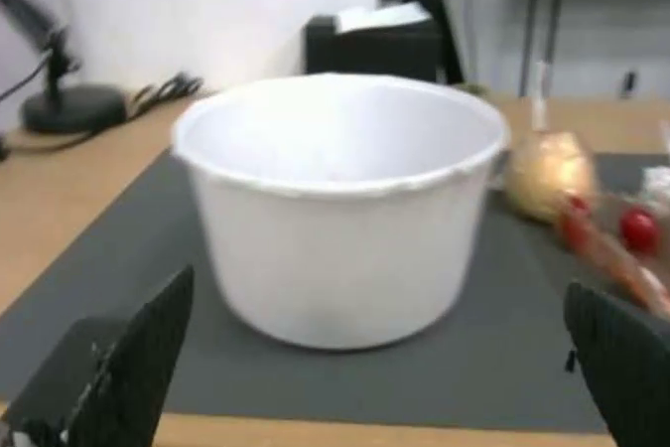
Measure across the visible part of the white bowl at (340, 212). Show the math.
Physical size ≈ 21.3 cm
Edge pixels: (340, 74), (340, 348)
Apparent size = 348 - 74 = 274 px
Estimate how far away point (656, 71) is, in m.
2.934
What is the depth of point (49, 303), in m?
0.369
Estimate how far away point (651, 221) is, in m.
0.395
